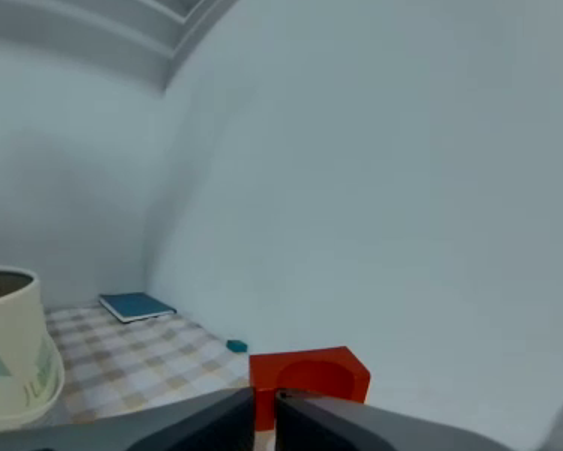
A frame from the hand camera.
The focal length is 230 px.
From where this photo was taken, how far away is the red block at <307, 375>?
10.8cm.
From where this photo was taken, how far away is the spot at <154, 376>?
28.0cm.
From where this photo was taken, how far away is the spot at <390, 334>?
30.7cm.
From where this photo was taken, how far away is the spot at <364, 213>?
35.8cm.
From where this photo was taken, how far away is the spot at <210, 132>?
56.4cm.
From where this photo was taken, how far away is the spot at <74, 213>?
50.5cm.
